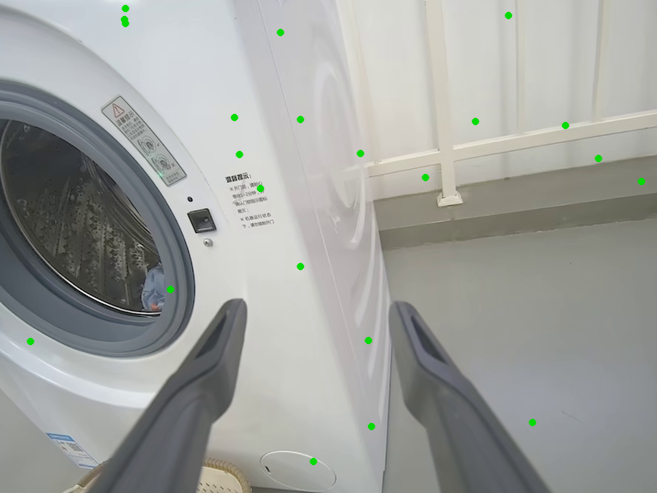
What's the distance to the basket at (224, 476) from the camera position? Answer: 450 mm
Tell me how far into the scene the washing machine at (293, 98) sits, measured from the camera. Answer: 300 mm
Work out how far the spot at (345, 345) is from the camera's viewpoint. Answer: 378 mm
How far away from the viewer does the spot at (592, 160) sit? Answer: 1090 mm
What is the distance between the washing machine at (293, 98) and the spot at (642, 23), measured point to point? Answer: 1018 mm
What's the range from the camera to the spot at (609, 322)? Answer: 680 mm
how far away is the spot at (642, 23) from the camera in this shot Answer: 850 mm
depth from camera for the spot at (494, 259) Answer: 939 mm
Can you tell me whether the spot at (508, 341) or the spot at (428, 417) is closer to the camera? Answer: The spot at (428, 417)
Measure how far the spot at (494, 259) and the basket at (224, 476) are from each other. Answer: 781 mm
